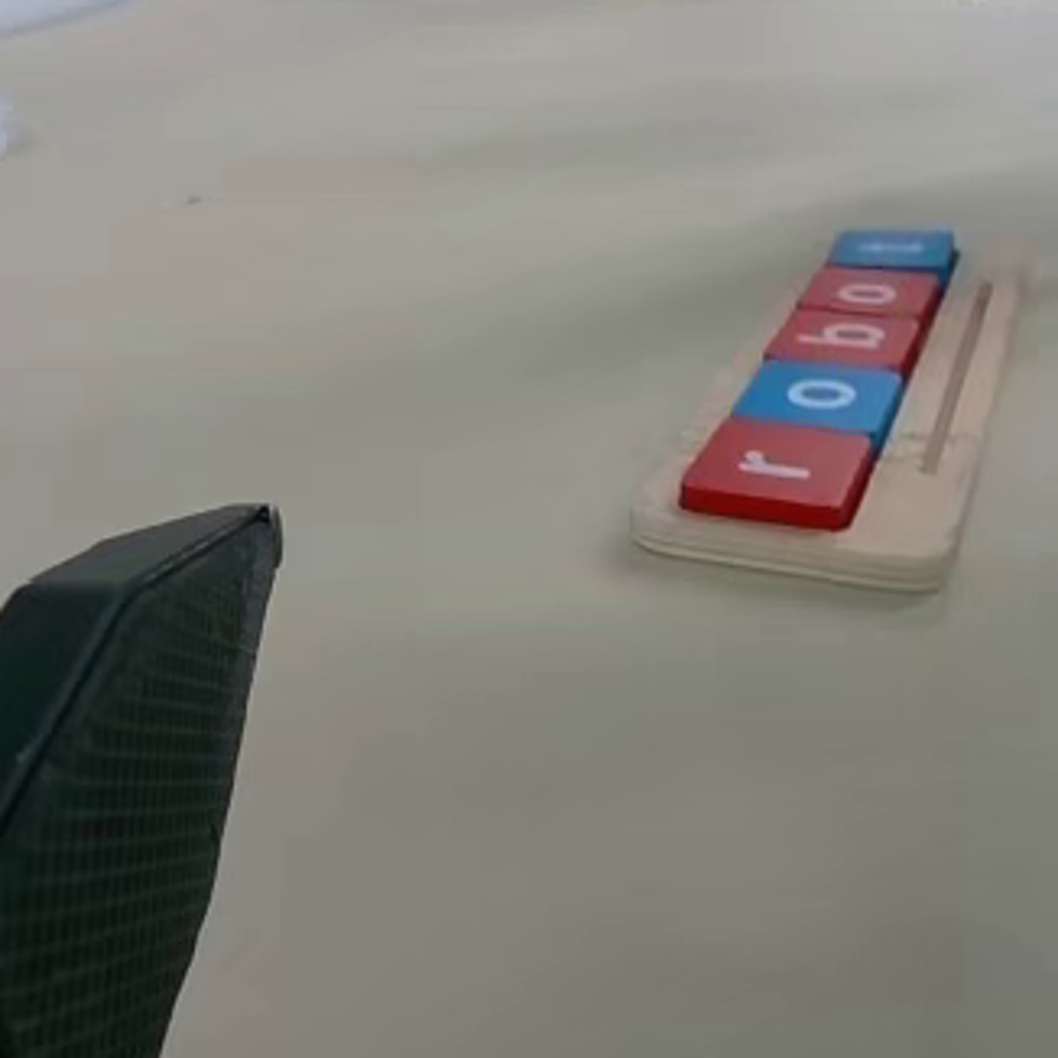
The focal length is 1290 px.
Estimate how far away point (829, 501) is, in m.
0.24
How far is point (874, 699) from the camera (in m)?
0.20
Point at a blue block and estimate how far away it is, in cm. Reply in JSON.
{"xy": [851, 400], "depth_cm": 27.6}
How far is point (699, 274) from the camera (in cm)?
38.5
